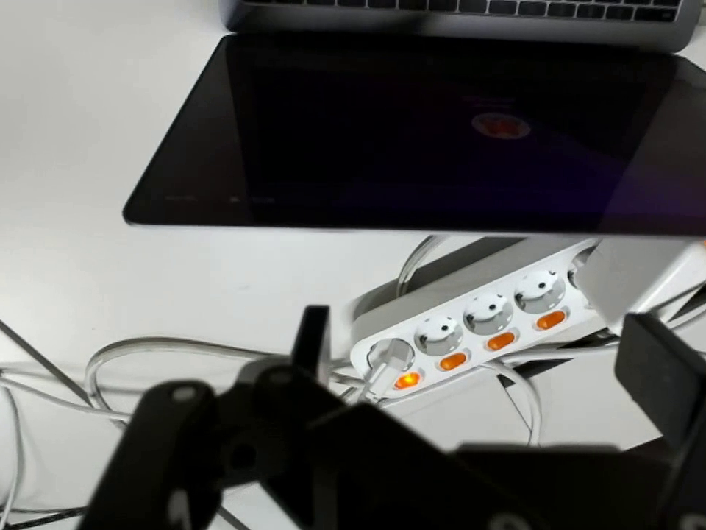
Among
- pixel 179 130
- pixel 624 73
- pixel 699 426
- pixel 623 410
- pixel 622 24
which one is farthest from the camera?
pixel 623 410

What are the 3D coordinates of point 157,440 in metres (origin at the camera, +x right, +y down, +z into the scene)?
(-0.034, 0.030, 0.095)

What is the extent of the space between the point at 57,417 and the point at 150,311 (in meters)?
0.162

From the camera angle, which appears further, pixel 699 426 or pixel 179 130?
pixel 179 130

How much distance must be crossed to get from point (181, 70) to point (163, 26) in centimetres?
2.7

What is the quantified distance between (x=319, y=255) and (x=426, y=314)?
3.84 inches

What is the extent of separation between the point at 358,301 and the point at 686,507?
39.2cm

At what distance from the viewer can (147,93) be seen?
0.366 meters

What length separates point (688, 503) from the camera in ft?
0.235

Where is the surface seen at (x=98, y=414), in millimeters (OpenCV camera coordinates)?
(-231, 136, 502)

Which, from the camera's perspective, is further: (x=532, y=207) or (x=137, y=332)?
(x=137, y=332)

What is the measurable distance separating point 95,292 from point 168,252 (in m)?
0.074

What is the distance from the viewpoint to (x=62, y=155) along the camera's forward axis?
15.27 inches

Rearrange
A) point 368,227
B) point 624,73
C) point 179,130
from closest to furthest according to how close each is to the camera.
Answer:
point 368,227, point 179,130, point 624,73

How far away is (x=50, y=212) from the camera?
1.347 ft

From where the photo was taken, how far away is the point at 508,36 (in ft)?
1.136

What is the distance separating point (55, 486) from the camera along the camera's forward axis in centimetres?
57.2

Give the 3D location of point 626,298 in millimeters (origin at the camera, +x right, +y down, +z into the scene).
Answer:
(171, 21, 329)

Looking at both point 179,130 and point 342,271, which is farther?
point 342,271

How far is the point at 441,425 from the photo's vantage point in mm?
548

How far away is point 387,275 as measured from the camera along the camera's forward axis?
1.466 ft

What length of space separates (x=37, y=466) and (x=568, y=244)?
0.546 meters

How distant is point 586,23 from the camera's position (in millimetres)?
341
